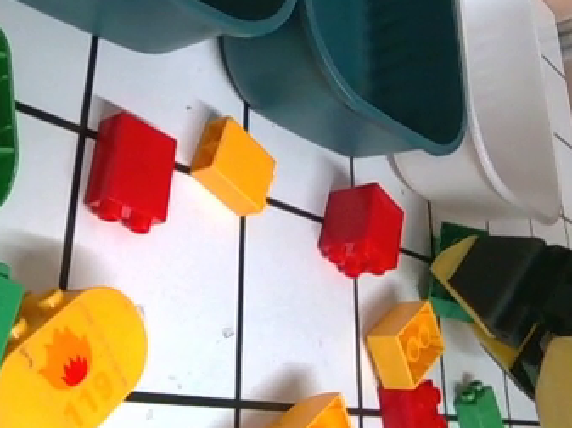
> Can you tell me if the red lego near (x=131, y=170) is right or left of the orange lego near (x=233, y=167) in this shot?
left
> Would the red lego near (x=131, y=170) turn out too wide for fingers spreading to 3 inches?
no
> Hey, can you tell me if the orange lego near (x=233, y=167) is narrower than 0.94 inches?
no
